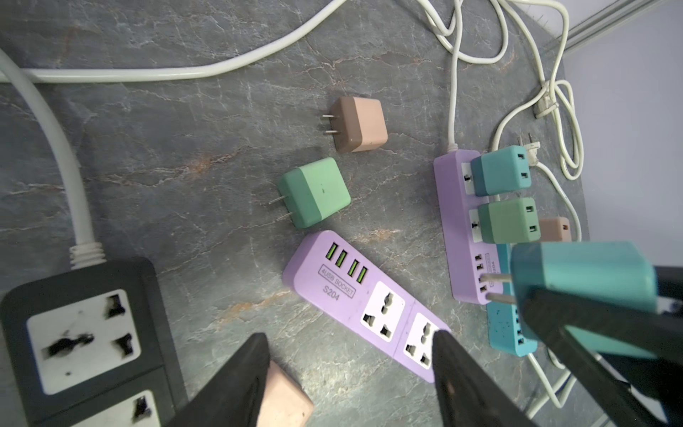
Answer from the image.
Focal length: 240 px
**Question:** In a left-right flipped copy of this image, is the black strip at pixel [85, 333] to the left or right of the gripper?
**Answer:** Right

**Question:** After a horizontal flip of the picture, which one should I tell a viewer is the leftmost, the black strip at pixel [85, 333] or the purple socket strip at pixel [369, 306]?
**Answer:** The purple socket strip

